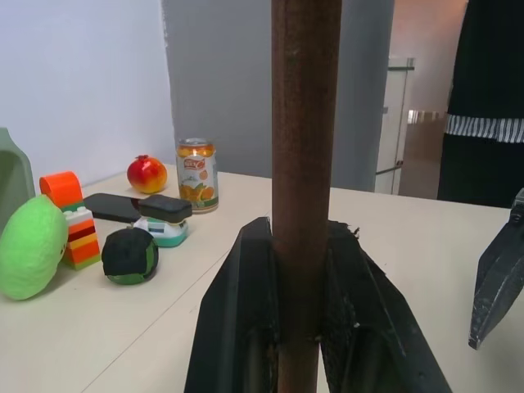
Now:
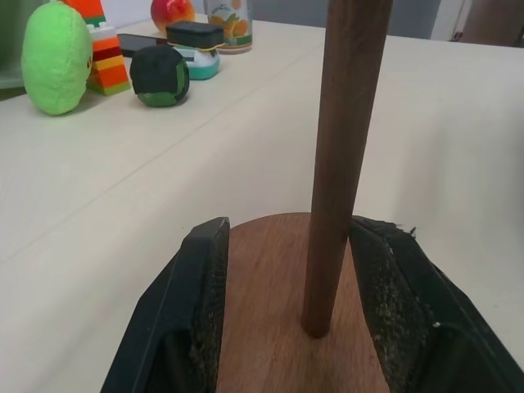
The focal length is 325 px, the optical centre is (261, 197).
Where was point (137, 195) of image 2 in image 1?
out of view
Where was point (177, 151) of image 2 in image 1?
[142, 345]
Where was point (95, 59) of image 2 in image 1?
[69, 240]
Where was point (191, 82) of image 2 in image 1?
[161, 252]
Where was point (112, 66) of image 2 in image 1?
[85, 244]
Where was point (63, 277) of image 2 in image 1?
out of view
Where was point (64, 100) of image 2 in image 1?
[33, 287]
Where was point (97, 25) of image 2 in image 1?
[74, 210]
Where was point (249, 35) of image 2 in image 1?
[215, 198]
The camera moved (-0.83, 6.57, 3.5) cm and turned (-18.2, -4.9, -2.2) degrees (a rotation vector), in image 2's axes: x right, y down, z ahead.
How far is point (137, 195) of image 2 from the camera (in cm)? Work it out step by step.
Same point in image 1: out of view, so can't triangulate
Depth ≈ 21.9 cm
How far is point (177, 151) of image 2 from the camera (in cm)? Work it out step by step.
Same point in image 1: (142, 345)
Lens distortion: small
Corrected for the turn = (142, 345) rotated by (18.2, 4.9, 2.2) degrees = (178, 227)
Disparity in y = 227 − 151 = 76 px
Pixels from centre = 227 − 197 = 30 px
Depth = (focal length × move down − pixels from centre × move ahead) / disparity = (325 × 6.57 − 30 × 3.5) / 76 = (2135.25 − 105) / 76 = 2030.25 / 76 = 26.7 cm
